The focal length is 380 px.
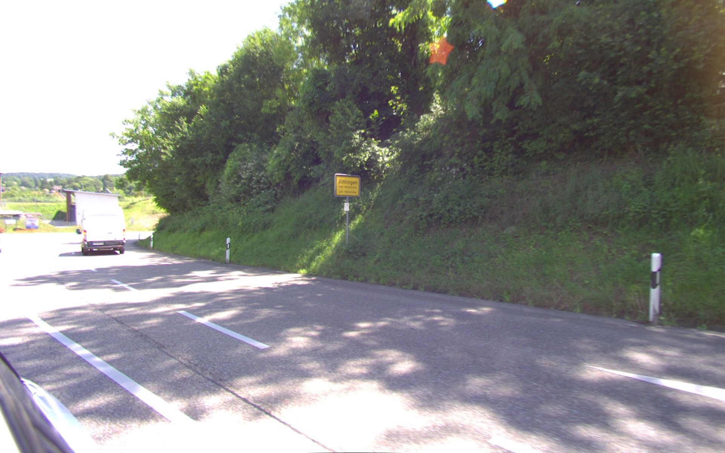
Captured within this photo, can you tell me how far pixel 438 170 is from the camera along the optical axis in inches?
511

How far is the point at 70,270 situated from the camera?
13.4 m

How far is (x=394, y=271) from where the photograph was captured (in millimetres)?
9999

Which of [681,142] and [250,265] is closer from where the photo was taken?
[681,142]

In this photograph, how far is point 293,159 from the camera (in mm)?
19779

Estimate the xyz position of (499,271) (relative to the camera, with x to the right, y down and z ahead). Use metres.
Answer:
(3.09, 0.98, 8.20)

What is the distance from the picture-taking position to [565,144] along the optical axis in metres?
10.5

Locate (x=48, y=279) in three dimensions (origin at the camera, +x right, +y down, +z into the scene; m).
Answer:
(-9.07, 1.54, 11.06)

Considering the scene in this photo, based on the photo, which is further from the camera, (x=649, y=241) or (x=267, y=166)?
(x=267, y=166)

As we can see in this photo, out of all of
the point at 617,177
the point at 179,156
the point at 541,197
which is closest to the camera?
the point at 617,177

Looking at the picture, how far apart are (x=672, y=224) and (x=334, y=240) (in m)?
8.97

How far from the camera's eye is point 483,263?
866 cm

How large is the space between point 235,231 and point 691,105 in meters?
18.2

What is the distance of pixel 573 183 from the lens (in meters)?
8.84

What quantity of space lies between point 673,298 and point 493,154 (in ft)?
21.9

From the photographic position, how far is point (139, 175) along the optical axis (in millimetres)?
38513

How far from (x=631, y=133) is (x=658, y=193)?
2111 mm

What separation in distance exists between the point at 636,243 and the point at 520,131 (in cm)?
442

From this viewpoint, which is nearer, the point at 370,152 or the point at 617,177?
the point at 617,177

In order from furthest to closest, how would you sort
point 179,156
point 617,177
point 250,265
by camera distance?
point 179,156
point 250,265
point 617,177

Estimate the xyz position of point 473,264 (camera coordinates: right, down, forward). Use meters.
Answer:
(2.71, 0.88, 8.74)

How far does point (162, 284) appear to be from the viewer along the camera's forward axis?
9.78 m

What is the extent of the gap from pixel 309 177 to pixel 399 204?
852 centimetres
